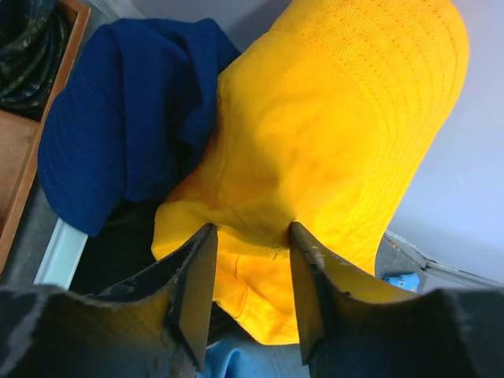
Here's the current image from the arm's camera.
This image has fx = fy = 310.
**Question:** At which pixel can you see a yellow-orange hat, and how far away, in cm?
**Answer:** x=331, y=142, 13.5 centimeters

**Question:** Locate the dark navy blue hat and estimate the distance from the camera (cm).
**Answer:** x=126, y=119, 12.9 centimeters

